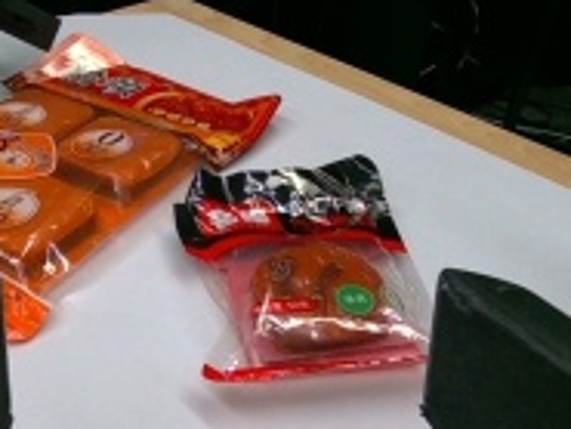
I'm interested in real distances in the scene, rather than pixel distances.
### If I drew a straight line from the point at (273, 408) to the point at (510, 152), how long would it be? Answer in a sentence.
In the real scene, the point at (273, 408) and the point at (510, 152) are separated by 300 mm, point to point.

### If I drew a straight line from the small pack @ (304, 282) to the point at (60, 124), how long would it be? Answer in a sentence.
In the real scene, the small pack @ (304, 282) and the point at (60, 124) are separated by 194 mm, point to point.

### If I drew a straight line from the point at (445, 57) to the point at (541, 149), how long would it be? Answer in a sentence.
In the real scene, the point at (445, 57) and the point at (541, 149) are separated by 1470 mm, point to point.

### If I drew a straight line from the point at (260, 242) to the point at (279, 162), how long would it be? Answer in a sentence.
In the real scene, the point at (260, 242) and the point at (279, 162) are separated by 107 mm, point to point.

### Identify whichever of the point at (445, 57) and the small pack @ (304, 282) lies farther from the camera. Answer in a sentence.
Given the point at (445, 57) and the small pack @ (304, 282), the farther one from the lens is the point at (445, 57).

### I want to know how far the point at (510, 152) is from the camera. Answer in a sentence.
The point at (510, 152) lies at roughly 498 mm from the camera.

